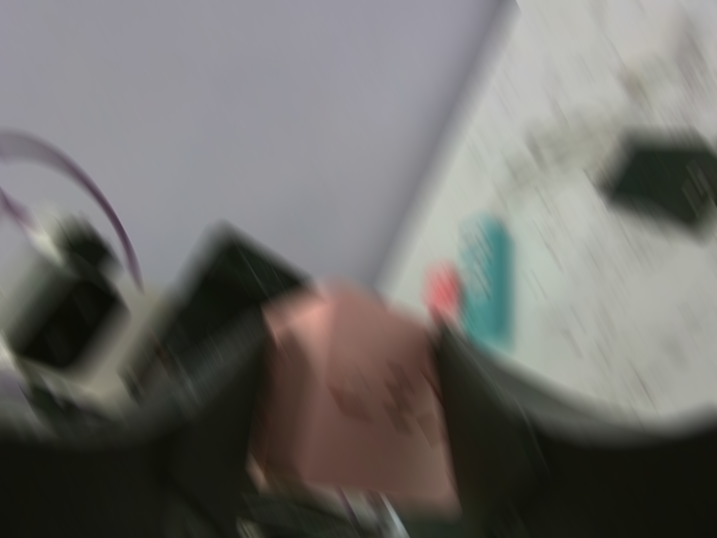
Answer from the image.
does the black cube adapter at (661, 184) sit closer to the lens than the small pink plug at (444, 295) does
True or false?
true

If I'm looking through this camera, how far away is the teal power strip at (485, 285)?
51.9 centimetres, roughly.

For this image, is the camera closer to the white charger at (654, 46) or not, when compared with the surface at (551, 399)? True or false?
false

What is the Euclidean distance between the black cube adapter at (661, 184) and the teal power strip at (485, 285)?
Around 21.8 centimetres, point to point.

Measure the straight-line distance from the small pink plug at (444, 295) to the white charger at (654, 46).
That's roughly 35.7 centimetres.

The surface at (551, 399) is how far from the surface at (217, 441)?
Roughly 6.7 centimetres in a straight line.

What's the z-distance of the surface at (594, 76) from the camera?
That's 52.7 centimetres.

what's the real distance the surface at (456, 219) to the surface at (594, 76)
Best guess: 25.8 centimetres.

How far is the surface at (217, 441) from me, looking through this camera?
9.1 centimetres.

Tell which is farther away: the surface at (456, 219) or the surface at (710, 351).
The more distant is the surface at (456, 219).

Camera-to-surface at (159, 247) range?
It's roughly 72.8 centimetres from the lens.

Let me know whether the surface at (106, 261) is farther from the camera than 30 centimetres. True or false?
false

